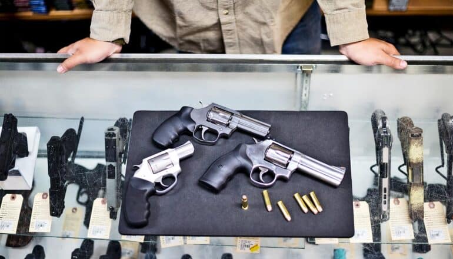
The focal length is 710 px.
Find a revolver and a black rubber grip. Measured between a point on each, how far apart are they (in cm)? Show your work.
Revolver: at (267, 166), depth ~ 124.7 cm
Black rubber grip: at (226, 168), depth ~ 123.9 cm
Difference across the image ~ 7.2 cm
Depth difference = 124.7 - 123.9 = 0.8 cm
Straight-line distance = sqrt(difference across the image**2 + depth difference**2) = sqrt(7.2**2 + 0.8**2) = 7.2 cm
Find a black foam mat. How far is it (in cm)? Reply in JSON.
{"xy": [226, 202], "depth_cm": 122.9}
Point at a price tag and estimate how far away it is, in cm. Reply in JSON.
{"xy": [400, 220], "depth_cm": 127.4}
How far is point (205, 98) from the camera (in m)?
1.40
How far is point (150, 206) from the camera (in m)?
1.23
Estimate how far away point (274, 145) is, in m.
1.26
